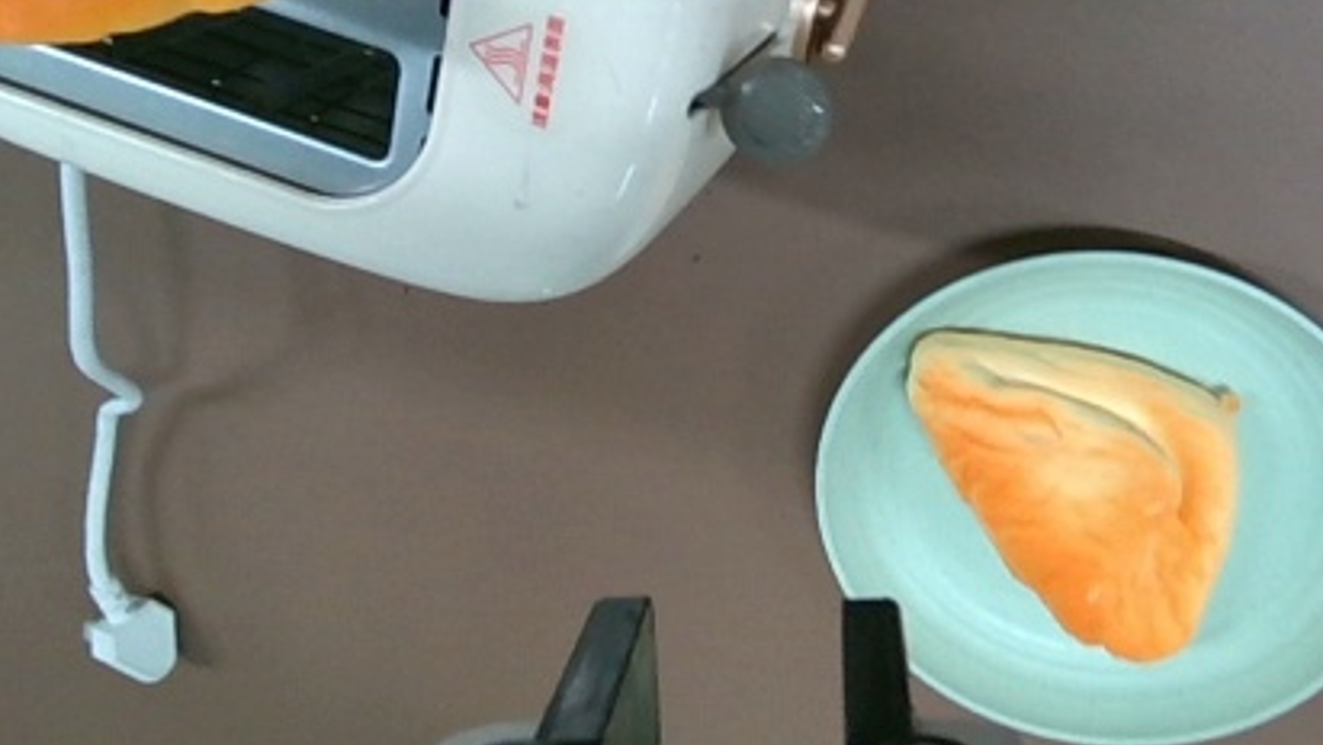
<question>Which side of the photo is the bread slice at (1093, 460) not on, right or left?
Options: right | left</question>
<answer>left</answer>
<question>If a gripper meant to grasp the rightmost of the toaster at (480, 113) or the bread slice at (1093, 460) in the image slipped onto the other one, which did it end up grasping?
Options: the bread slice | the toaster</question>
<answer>the toaster</answer>
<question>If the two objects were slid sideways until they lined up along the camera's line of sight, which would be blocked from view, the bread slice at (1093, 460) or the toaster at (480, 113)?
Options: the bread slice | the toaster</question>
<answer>the bread slice</answer>
